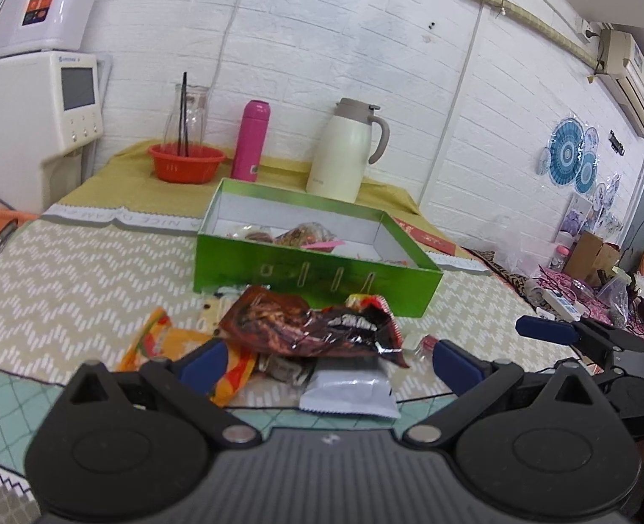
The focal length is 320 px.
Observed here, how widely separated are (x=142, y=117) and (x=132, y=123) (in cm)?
3.3

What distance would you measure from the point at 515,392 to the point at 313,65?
0.812m

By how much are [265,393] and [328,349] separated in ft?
0.199

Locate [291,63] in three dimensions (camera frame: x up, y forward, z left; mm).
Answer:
(491, 668, 81)

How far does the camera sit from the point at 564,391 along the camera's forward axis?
67 millimetres

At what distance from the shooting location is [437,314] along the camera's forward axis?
1.323 feet

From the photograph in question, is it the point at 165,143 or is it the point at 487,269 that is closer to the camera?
the point at 165,143

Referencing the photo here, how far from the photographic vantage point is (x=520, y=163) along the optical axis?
966 millimetres

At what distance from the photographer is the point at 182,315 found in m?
0.275

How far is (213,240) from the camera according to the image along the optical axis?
284 millimetres

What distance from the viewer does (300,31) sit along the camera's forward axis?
0.629m

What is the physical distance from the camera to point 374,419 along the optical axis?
0.229m

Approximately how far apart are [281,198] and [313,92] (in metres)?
0.407

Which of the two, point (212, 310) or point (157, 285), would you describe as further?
point (157, 285)

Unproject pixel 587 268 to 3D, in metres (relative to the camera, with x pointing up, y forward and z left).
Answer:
(-0.031, 1.133, -1.286)

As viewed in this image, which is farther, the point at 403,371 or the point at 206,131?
the point at 206,131

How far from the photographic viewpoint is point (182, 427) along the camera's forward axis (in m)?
0.057

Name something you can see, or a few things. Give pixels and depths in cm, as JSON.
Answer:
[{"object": "zigzag-patterned cloth", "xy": [70, 271], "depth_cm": 26.7}, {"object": "orange packet", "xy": [167, 344], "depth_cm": 20.7}, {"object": "pink flask", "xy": [250, 140], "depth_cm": 66.6}, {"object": "green box", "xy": [315, 275], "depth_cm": 32.3}, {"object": "crumpled dark brown packet", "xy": [307, 327], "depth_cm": 25.2}, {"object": "cream thermos jug", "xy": [345, 152], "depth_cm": 70.5}]
